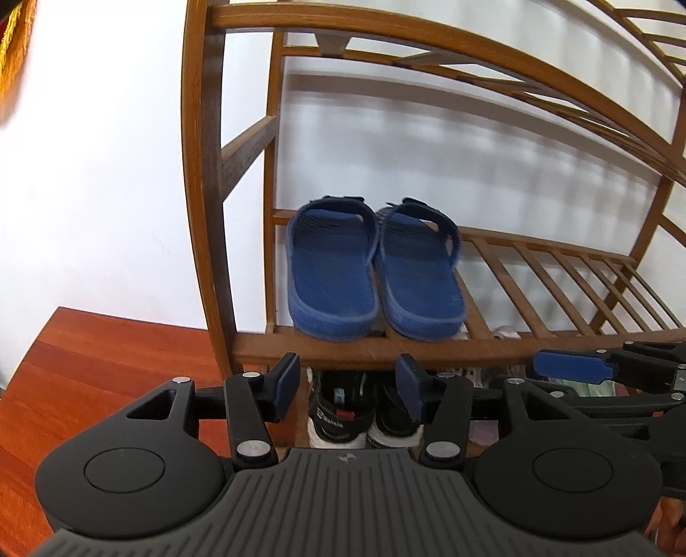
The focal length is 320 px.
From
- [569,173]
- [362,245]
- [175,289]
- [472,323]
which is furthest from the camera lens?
[175,289]

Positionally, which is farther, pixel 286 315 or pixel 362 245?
pixel 286 315

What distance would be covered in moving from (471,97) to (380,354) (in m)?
0.313

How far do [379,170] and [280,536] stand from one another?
38.3 cm

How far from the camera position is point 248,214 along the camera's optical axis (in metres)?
0.407

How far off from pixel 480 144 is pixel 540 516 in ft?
1.330

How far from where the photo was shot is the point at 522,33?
25.3 cm

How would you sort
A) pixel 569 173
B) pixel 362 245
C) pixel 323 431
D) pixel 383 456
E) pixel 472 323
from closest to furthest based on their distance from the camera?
1. pixel 383 456
2. pixel 472 323
3. pixel 362 245
4. pixel 323 431
5. pixel 569 173

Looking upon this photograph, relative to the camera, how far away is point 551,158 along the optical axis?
1.192ft

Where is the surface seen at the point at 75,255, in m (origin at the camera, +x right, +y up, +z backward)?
(-0.495, 0.046, -0.420)

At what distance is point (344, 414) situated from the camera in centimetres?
31.9

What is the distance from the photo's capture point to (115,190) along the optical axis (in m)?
0.365

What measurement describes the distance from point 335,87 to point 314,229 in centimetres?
16.7

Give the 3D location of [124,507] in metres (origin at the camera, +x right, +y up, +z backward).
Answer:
(-0.040, -0.040, -0.036)

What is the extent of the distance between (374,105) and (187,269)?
35.7 cm

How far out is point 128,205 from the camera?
0.381 m

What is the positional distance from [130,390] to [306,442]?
30.1 centimetres

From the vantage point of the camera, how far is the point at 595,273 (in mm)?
390

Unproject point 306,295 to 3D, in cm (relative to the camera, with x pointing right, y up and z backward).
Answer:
(-3.2, -1.0, -23.5)

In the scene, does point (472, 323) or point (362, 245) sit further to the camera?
point (362, 245)

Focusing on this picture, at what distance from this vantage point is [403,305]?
9.47 inches

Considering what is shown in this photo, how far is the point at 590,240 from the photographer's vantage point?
1.456ft

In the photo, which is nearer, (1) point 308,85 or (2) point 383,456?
(2) point 383,456
